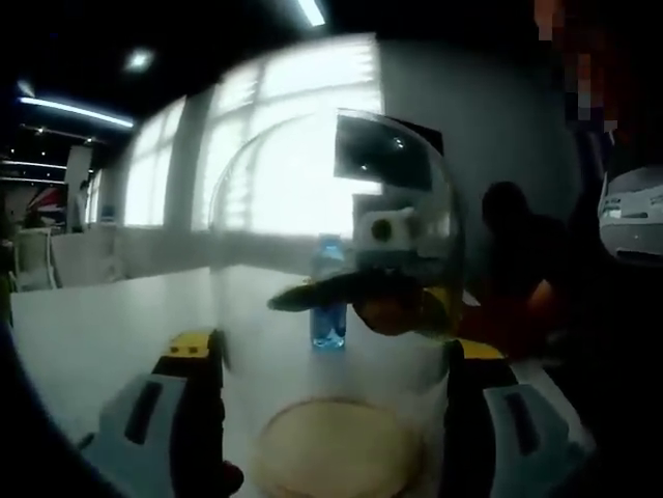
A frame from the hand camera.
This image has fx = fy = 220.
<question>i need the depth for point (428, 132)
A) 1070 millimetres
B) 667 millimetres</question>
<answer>A</answer>
